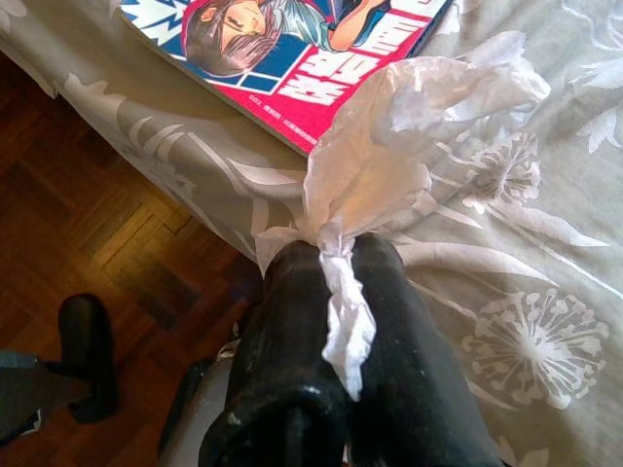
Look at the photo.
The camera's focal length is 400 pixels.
| deeper object, the spot at pixel <386, 39> vs the spot at pixel <383, 198> | the spot at pixel <386, 39> |
| deeper object, the spot at pixel <107, 209> vs the grey floral bedsheet at pixel <526, 291> | the spot at pixel <107, 209> |
| larger camera distance the spot at pixel <555, 438> or the glossy comic book at pixel <293, 49> | the spot at pixel <555, 438> |
| camera range to the spot at pixel <598, 161> | 252 mm |
| the glossy comic book at pixel <293, 49> to the grey floral bedsheet at pixel <526, 291> dist | 206 mm |
| the spot at pixel <531, 295> camera distance | 245 mm |
| lens-to-spot at pixel <589, 380> distance | 252 mm |
